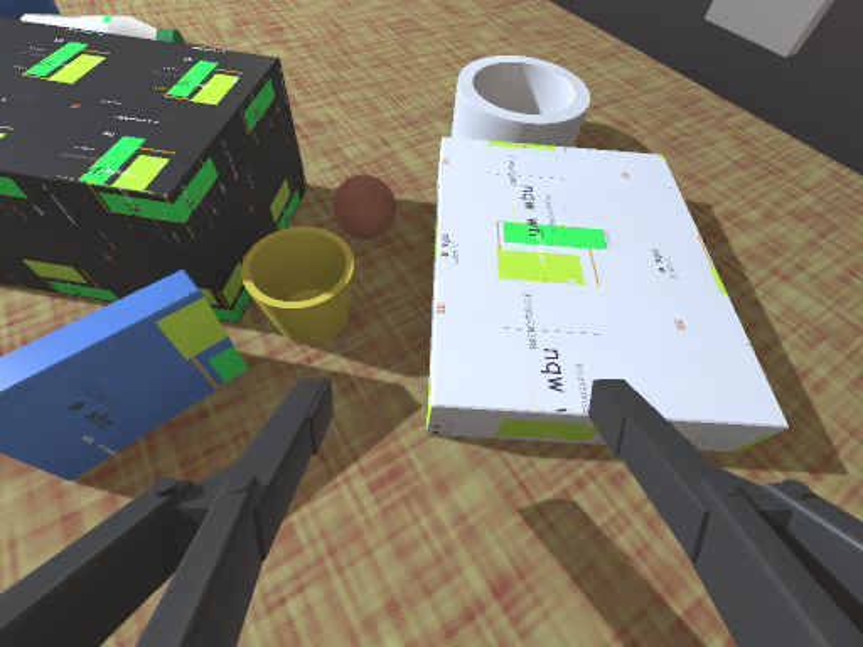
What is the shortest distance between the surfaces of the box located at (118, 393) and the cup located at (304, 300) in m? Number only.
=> 0.018
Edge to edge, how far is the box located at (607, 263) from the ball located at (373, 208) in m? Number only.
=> 0.026
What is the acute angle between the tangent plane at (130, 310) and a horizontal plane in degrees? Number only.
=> 0
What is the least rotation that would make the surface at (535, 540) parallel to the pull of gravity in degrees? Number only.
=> 90
